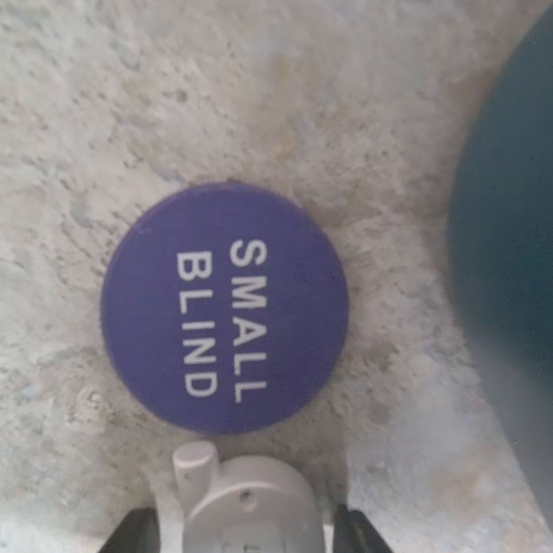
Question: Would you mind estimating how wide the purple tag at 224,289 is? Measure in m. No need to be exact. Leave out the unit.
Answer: 0.05

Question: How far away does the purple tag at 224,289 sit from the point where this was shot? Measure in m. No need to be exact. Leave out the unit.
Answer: 0.08

